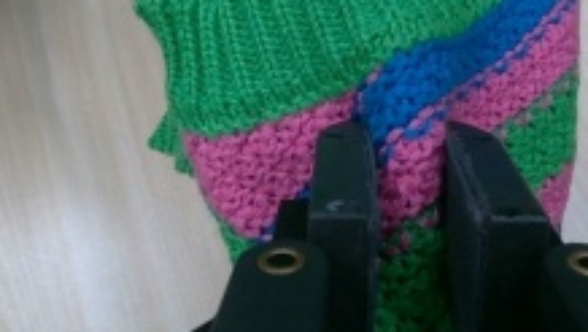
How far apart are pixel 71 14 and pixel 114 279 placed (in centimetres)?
14.7

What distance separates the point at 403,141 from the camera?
91mm

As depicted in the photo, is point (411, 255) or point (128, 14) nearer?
point (411, 255)

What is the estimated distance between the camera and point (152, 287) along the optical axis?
26.6 cm

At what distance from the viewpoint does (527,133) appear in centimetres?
11.5

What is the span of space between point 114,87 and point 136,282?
10.0 centimetres

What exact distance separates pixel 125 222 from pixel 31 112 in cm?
7.9

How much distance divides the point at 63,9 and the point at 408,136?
0.928ft

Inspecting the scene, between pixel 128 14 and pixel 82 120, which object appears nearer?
pixel 82 120

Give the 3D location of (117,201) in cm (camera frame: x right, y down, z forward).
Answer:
(-8.1, 1.6, 28.1)

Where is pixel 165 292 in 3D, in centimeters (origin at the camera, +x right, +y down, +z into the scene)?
(-5.5, 5.4, 26.5)

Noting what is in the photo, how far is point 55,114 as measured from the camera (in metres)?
0.300

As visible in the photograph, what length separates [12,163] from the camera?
291 mm

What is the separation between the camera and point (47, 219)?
0.280 m

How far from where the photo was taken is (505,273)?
0.071 metres

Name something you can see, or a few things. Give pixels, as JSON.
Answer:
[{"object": "striped knit", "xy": [408, 55]}]

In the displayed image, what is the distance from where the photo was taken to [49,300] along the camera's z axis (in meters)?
0.267

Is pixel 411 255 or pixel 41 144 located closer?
pixel 411 255
